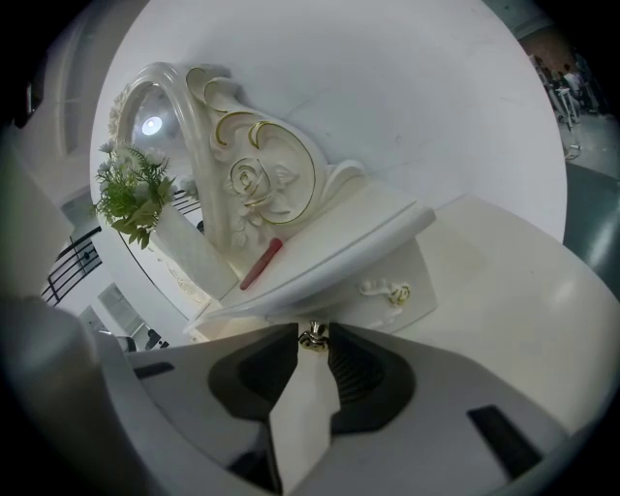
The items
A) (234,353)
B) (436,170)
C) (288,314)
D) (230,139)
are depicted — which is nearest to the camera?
(234,353)

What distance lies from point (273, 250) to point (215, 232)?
132mm

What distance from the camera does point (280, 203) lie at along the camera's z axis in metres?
0.191

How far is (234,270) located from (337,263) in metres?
0.265

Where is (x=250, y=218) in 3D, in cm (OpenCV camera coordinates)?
(-9.8, -5.2, 22.1)

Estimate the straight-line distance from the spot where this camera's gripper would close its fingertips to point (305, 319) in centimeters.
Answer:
0.7

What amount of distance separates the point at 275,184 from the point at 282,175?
1.4cm

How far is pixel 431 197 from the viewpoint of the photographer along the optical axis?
6.36 inches

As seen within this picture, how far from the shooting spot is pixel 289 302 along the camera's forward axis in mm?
79

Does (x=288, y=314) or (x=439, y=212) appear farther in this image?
(x=439, y=212)

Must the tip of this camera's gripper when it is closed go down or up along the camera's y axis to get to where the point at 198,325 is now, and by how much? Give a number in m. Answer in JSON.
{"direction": "down", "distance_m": 0.124}

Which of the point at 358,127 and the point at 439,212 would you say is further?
the point at 439,212

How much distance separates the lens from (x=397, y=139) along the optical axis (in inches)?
5.39

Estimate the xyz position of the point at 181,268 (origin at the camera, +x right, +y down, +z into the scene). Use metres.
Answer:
(-0.225, 0.031, 0.203)

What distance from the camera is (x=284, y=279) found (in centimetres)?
8.3

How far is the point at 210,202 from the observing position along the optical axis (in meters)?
0.208

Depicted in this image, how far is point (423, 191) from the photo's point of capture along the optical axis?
16.0 centimetres

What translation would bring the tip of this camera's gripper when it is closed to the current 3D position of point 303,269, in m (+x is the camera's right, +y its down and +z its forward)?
(0.003, -0.043, -0.033)

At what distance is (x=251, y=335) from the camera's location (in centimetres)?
7.7

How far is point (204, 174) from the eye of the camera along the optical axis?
183mm

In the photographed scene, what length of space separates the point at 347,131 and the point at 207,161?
0.204 m

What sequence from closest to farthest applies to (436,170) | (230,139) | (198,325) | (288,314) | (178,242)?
(288,314)
(436,170)
(230,139)
(178,242)
(198,325)

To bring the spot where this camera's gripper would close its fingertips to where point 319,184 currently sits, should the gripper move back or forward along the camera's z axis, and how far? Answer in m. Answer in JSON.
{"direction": "forward", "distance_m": 0.059}

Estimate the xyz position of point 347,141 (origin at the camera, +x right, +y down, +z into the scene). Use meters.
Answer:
(0.045, -0.137, 0.156)

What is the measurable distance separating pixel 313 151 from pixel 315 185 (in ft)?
0.131

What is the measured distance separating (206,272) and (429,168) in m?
0.363

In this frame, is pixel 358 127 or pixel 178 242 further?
pixel 178 242
